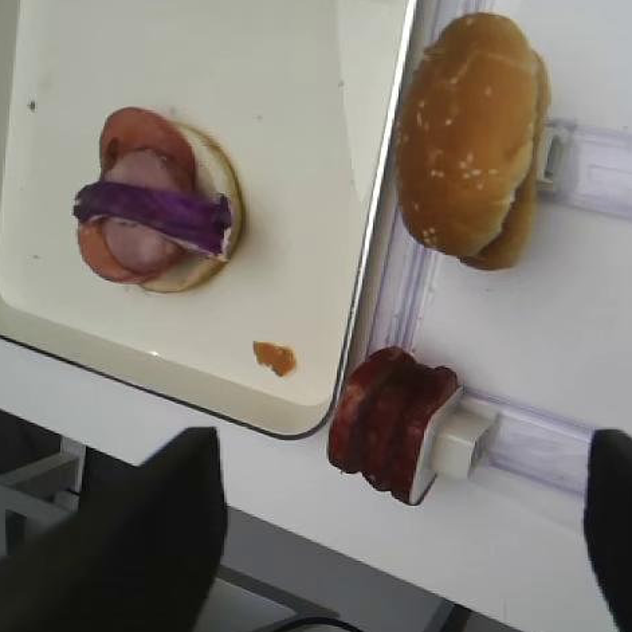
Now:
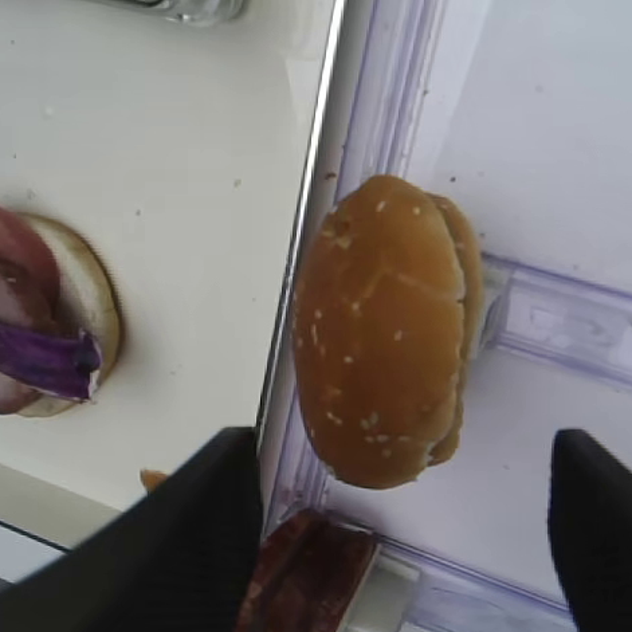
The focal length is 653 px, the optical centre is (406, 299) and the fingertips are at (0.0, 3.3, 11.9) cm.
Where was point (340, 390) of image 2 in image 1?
[442, 149]
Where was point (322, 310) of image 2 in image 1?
[425, 99]
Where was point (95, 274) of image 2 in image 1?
[223, 166]
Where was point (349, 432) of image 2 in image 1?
[449, 180]
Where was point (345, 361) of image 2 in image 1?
[446, 124]
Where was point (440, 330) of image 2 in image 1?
[520, 88]
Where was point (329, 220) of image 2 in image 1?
[426, 51]
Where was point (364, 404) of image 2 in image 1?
[462, 150]
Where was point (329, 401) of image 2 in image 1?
[433, 162]
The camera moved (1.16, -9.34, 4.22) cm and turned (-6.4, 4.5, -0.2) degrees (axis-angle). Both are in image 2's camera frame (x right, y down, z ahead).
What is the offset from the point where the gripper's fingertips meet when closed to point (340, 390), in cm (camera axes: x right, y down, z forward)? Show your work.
Same point in image 1: (442, 149)
Lens distortion: small
Corrected for the turn = (442, 149) rotated by (6.4, -4.5, 0.2) degrees = (392, 70)
Disparity in y = 70 - 390 = -320 px
Pixels from centre = 70 - 299 = -229 px
Depth = (focal length * move down - pixels from centre * move ahead) / disparity = (653 * (-9.34) - (-229) * 4.22) / (-320) = (-6099.02 - (-966.38)) / (-320) = -5132.64 / (-320) = 16.0 cm
Right of the camera = (x - centre x) * depth / focal length = (340 - 406) * 16.0 / 653 = -1.6 cm
Down from the camera = (y - centre y) * depth / focal length = (390 - 299) * 16.0 / 653 = 2.2 cm
Offset = (right, down, depth) - fingertips = (-1.6, 2.2, 16.0) - (0.0, 3.3, 11.9) = (-1.6, -1.1, 4.1) cm
Between the fingers? no
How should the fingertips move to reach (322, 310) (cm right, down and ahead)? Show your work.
Same point in image 1: (425, 99)
Lens distortion: small
Corrected for the turn = (425, 99) rotated by (6.4, -4.5, 0.2) degrees = (374, 16)
Disparity in y = 16 - 310 = -294 px
Pixels from centre = 16 - 299 = -283 px
Depth = (focal length * move down - pixels from centre * move ahead) / disparity = (653 * (-9.34) - (-283) * 4.22) / (-294) = (-6099.02 - (-1194.26)) / (-294) = -4904.76 / (-294) = 16.7 cm
Right of the camera = (x - centre x) * depth / focal length = (322 - 406) * 16.7 / 653 = -2.1 cm
Down from the camera = (y - centre y) * depth / focal length = (310 - 299) * 16.7 / 653 = 0.3 cm
Offset = (right, down, depth) - fingertips = (-2.1, 0.3, 16.7) - (0.0, 3.3, 11.9) = (-2.1, -3.0, 4.8) cm
Between the fingers? no
